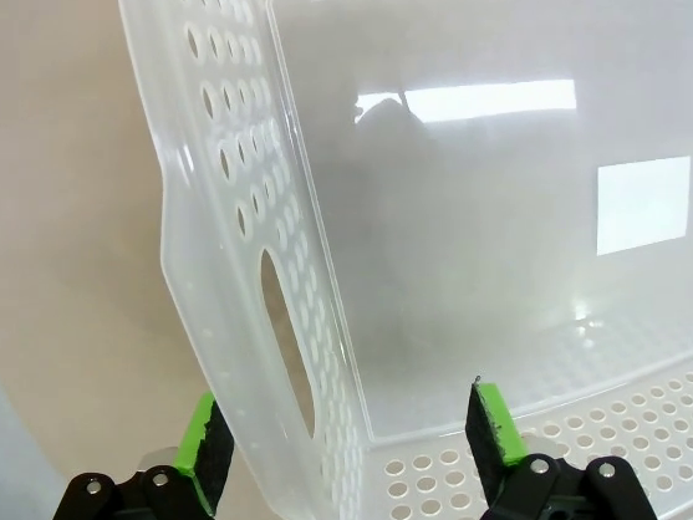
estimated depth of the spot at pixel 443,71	0.13 meters
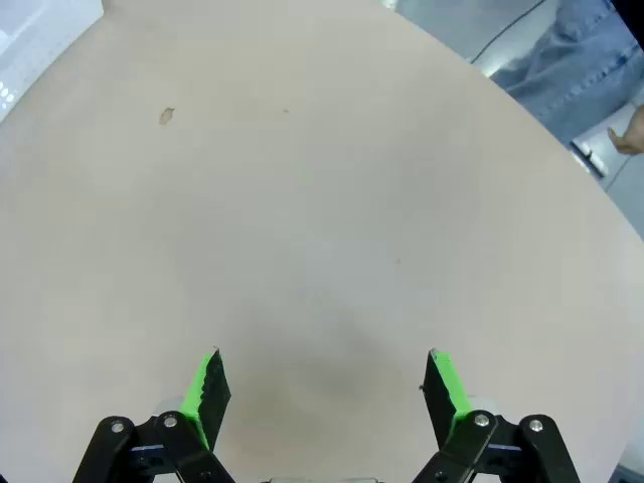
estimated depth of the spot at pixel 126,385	0.22 meters
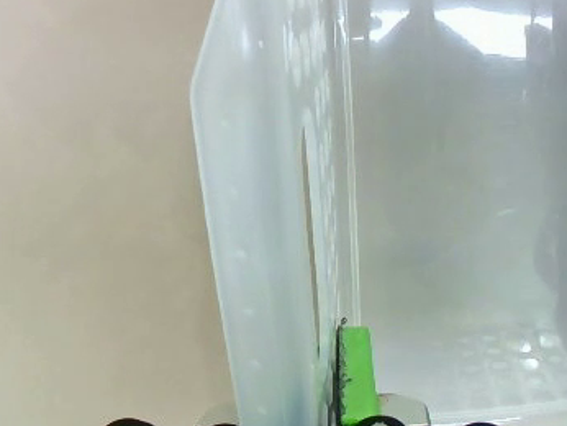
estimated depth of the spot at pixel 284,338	0.09 meters
